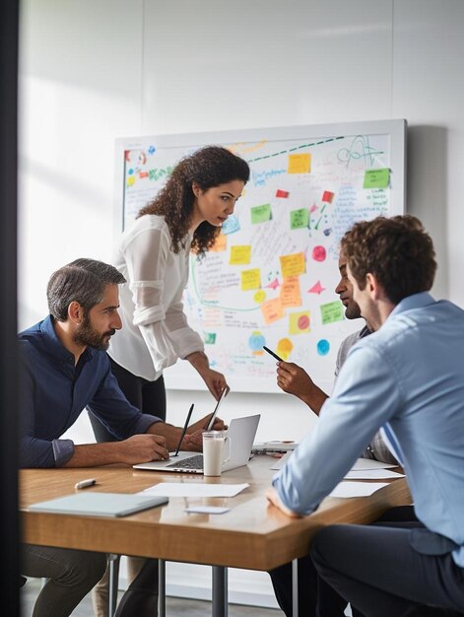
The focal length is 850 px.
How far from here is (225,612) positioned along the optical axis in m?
2.06

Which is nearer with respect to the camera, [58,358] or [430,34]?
[58,358]

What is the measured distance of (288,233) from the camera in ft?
11.5

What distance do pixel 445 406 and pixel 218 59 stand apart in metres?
2.61

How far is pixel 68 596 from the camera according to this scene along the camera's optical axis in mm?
2066

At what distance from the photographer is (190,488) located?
1755mm

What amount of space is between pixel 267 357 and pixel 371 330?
103cm

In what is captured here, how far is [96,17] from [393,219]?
2.65m

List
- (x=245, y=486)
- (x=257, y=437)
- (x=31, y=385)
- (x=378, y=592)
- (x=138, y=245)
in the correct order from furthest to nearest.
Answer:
(x=257, y=437) → (x=138, y=245) → (x=31, y=385) → (x=245, y=486) → (x=378, y=592)

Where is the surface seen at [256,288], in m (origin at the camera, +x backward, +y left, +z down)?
(-3.56, -0.10, -0.08)

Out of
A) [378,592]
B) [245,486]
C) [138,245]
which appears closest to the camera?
[378,592]

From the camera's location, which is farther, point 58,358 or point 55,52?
point 55,52

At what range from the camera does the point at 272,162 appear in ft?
11.6

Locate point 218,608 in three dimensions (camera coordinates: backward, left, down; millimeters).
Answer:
(-2020, 33, 711)

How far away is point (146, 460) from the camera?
215 cm

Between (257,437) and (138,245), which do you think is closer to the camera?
(138,245)

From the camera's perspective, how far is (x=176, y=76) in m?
3.80

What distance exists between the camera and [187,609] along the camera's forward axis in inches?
138

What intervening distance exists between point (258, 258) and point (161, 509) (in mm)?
2139

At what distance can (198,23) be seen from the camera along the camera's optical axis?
3.77 metres

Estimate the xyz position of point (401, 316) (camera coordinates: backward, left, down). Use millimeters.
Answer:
(-1569, -312, 15)

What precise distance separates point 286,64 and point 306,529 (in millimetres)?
2575

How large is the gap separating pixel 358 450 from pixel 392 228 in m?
0.47
